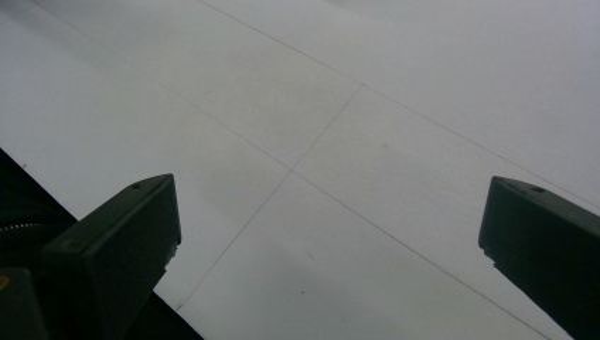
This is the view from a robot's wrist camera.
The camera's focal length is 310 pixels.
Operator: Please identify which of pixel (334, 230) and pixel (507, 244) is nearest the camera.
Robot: Pixel (507, 244).
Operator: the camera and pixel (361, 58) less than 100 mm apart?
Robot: No.
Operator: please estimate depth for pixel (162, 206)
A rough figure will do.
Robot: 83 mm.
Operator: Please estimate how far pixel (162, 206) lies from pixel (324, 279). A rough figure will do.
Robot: 123 mm.
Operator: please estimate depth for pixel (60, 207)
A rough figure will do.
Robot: 202 mm.
